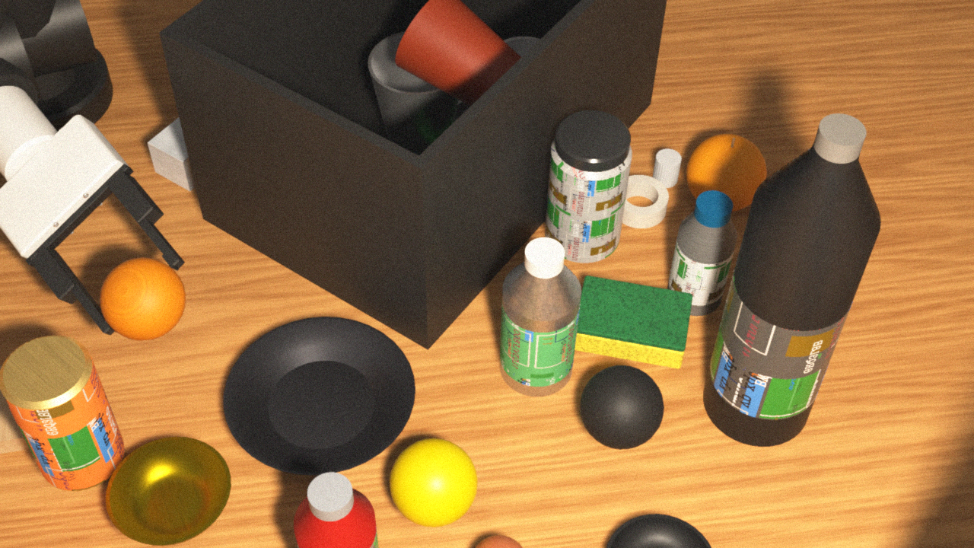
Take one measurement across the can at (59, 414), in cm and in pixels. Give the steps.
Real size ≈ 6.4 cm
Edge pixels: (22, 433), (104, 392)
Size in the image = sqrt((104 - 22)^2 + (433 - 392)^2) = 92 px
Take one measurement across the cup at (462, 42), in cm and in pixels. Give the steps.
Real size ≈ 7.3 cm
Edge pixels: (425, 81), (482, 21)
Size in the image = sqrt((482 - 425)^2 + (81 - 21)^2) = 83 px
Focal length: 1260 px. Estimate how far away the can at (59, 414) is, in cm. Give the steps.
Distance from the camera = focal length * real size / size in the image = 1260 * 6.4 / 92 = 87.7 cm
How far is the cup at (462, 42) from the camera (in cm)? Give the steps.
Distance from the camera = focal length * real size / size in the image = 1260 * 7.3 / 83 = 110.8 cm
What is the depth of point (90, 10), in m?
1.359
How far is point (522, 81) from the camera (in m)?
0.984
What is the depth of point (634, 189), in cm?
118.7
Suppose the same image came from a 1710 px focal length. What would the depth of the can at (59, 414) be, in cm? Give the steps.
Distance from the camera = focal length * real size / size in the image = 1710 * 6.4 / 92 = 119.0 cm
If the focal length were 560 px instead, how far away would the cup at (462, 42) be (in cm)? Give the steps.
Distance from the camera = focal length * real size / size in the image = 560 * 7.3 / 83 = 49.3 cm
